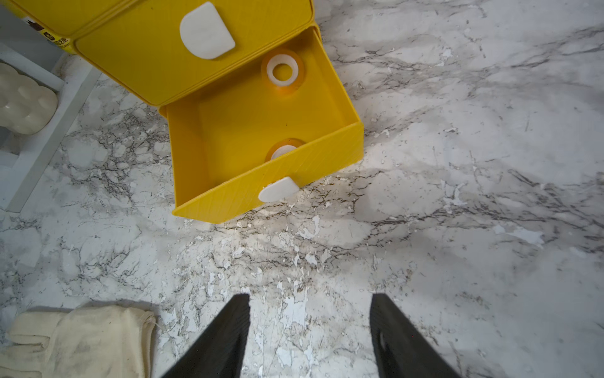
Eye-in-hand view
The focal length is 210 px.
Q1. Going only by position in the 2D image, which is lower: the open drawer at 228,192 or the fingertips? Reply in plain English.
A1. The fingertips are lower in the 2D image.

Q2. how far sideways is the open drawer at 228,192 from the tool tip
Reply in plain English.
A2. To line the gripper up with the open drawer at 228,192, it needs to move 6.9 cm left.

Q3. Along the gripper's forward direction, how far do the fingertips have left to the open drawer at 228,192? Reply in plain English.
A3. The forward distance from the fingertips along the gripper's axis to the open drawer at 228,192 is 10.6 cm.

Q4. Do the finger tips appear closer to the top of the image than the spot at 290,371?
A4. Yes.

